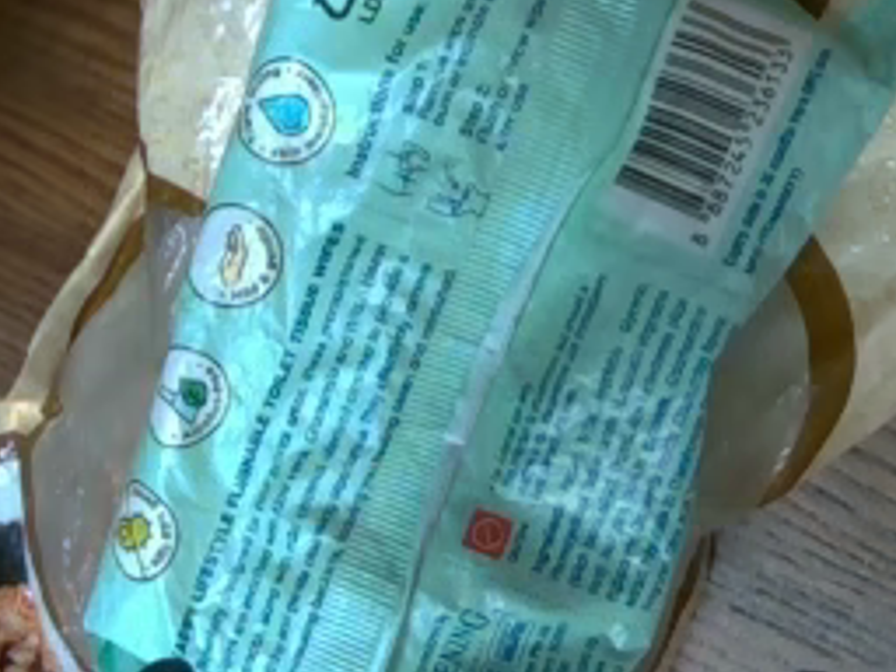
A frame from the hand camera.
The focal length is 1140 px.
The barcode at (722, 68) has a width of 1.3 cm.
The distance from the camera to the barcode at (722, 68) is 13.2 cm.
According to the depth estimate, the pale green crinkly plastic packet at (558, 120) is 13.4 cm from the camera.
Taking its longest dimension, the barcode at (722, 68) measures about 2.5 cm.
